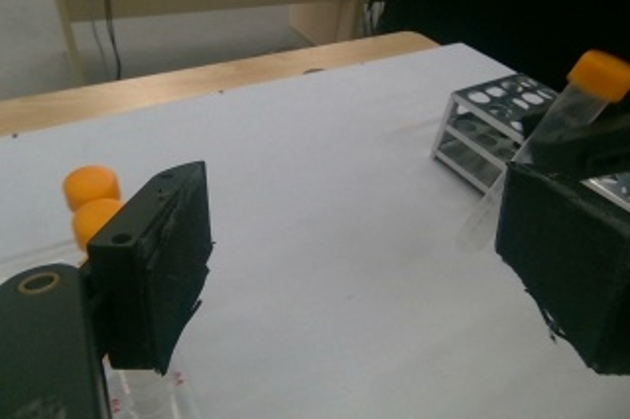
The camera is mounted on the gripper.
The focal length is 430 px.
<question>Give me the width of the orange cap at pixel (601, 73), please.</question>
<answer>Around 2.0 cm, I'd say.</answer>
